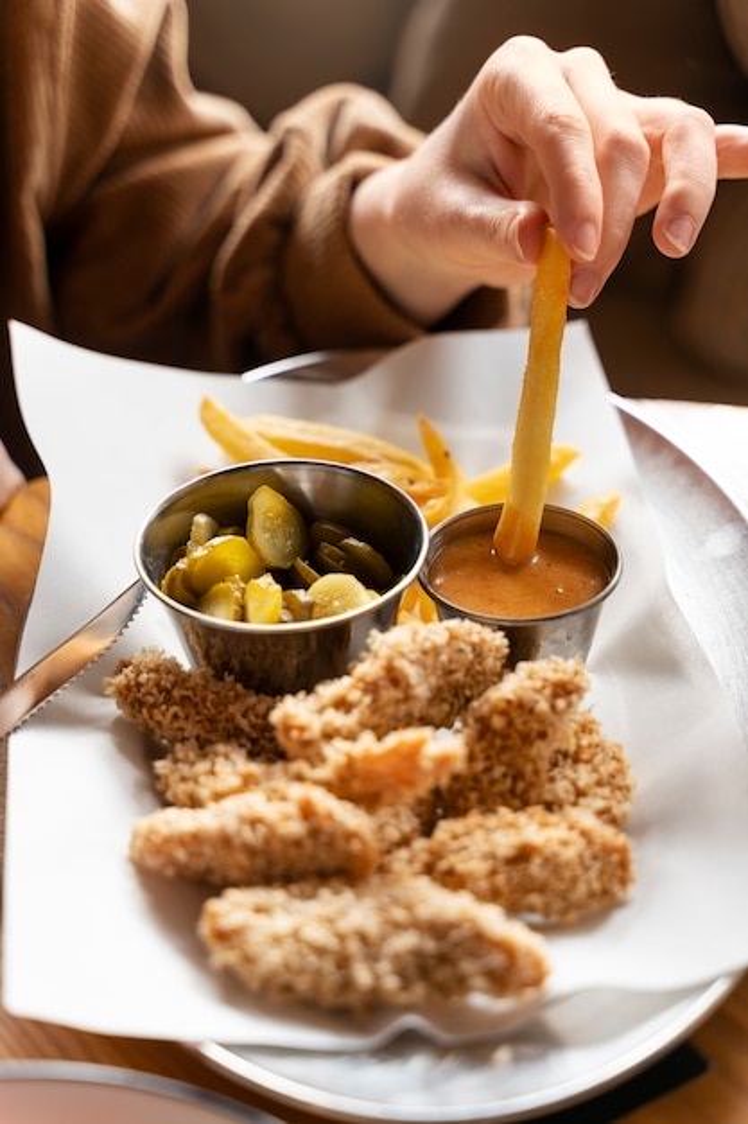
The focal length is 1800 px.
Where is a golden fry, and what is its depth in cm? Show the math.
Position in the image: (537, 410)
Endpoints: (515, 564), (551, 227)
Apparent size = √((551 - 515)² + (564 - 227)²) = 339 px
Physical size ≈ 9.4 cm
Depth = focal length · physical size / apparent size = 1800 · 9.4 / 339 = 49.9 cm
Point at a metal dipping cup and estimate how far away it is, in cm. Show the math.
Position in the image: (296, 638)
Endpoints: (164, 605), (426, 526)
Apparent size = √((426 - 164)² + (605 - 526)²) = 274 px
Physical size ≈ 7.6 cm
Depth = focal length · physical size / apparent size = 1800 · 7.6 / 274 = 49.9 cm
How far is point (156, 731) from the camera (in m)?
0.462
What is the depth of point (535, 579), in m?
0.509
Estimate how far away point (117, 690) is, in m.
0.468
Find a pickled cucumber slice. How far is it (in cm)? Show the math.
Position in the image: (275, 528)
Endpoints: (260, 485), (289, 566)
Apparent size = √((289 - 260)² + (566 - 485)²) = 86 px
Physical size ≈ 2.4 cm
Depth = focal length · physical size / apparent size = 1800 · 2.4 / 86 = 50.2 cm
